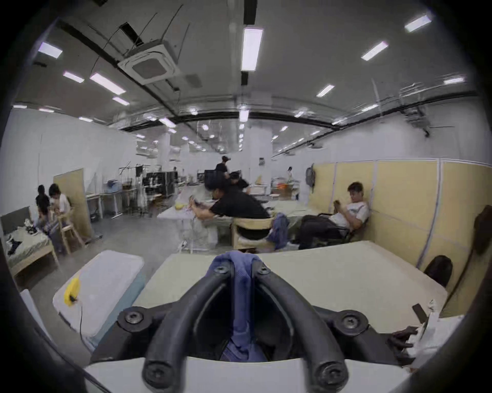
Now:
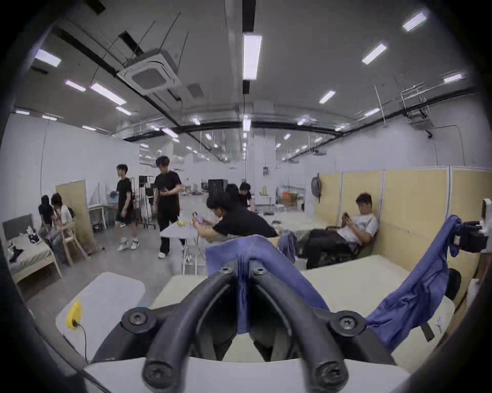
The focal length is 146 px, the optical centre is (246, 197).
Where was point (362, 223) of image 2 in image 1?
[353, 209]
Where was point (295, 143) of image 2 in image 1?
[292, 136]
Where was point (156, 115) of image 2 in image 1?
[153, 105]
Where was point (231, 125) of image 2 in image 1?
[228, 115]
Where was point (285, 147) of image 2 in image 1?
[281, 139]
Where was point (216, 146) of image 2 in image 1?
[213, 136]
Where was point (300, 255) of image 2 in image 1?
[292, 240]
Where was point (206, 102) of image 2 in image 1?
[204, 93]
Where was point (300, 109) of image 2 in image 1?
[298, 101]
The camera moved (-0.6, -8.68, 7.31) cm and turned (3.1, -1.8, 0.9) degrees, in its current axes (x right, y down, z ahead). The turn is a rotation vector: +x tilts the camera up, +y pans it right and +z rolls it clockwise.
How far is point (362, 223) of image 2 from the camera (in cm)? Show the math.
Same point in image 1: (353, 209)
Lens distortion: too large to triangulate
Depth by eye ~ 137.6 cm
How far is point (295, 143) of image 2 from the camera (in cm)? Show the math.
Same point in image 1: (292, 136)
Lens distortion: too large to triangulate
Depth by eye ~ 731.9 cm
